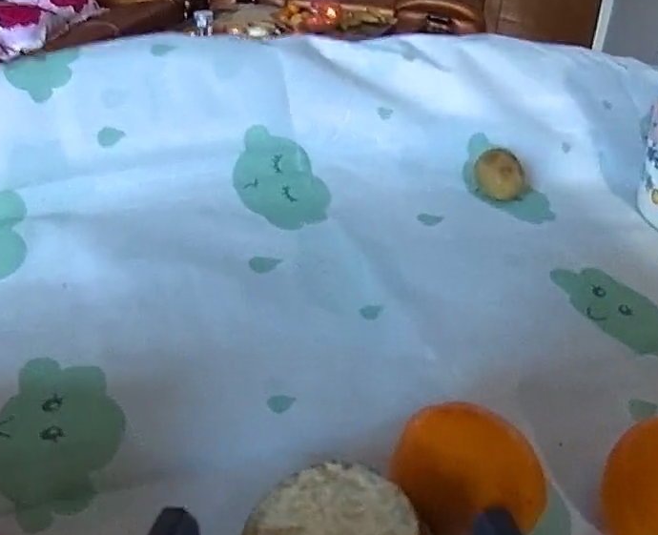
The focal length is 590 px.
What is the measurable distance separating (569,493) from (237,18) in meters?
2.149

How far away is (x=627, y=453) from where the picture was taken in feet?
0.444

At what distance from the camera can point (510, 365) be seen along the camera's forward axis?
193 mm

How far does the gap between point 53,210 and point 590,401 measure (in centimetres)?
24.1

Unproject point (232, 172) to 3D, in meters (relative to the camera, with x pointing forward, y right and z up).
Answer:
(0.285, -0.047, 0.048)

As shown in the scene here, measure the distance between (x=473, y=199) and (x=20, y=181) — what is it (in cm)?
22.7

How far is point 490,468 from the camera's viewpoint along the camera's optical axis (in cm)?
12.4

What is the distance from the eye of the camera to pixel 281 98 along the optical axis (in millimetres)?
299

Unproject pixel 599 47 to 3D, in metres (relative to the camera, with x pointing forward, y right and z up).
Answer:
(3.770, 1.949, 1.703)

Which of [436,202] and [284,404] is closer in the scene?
[284,404]

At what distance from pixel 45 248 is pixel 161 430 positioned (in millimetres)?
119

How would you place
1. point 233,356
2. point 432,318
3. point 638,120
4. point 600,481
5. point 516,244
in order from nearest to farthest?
point 600,481 < point 233,356 < point 432,318 < point 516,244 < point 638,120

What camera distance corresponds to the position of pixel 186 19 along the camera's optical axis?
3.029m

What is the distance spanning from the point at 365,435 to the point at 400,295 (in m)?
0.071

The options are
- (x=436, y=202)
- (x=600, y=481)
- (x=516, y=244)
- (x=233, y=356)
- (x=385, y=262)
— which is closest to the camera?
(x=600, y=481)

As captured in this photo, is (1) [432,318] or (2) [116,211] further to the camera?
(2) [116,211]

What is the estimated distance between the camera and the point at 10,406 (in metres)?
0.165

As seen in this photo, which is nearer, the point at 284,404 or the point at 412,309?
the point at 284,404

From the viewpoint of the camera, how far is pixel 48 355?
0.608ft

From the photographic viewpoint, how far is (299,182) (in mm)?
289

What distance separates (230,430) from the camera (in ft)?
0.538

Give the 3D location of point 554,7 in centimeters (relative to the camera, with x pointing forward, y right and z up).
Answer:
(370.3, 158.4, 194.4)

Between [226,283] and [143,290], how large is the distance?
1.27 inches
